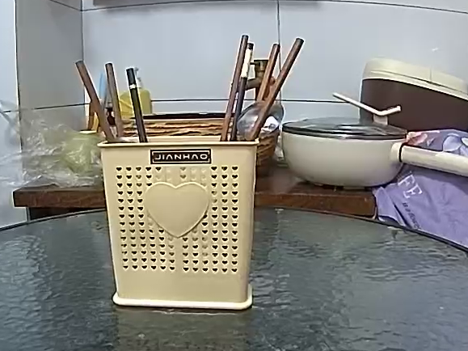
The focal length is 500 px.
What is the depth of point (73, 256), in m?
0.642
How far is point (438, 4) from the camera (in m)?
1.178
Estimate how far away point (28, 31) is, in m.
1.124
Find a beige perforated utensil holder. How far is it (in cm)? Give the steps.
Pixel: (180, 196)
Opposite edges: (172, 306), (178, 136)
Apparent size = sqrt((178 - 172)^2 + (306 - 136)^2) = 170 px
Physical size ≈ 16.0 cm
Distance from the camera = focal length * physical size / apparent size = 500 * 16.0 / 170 = 47.1 cm
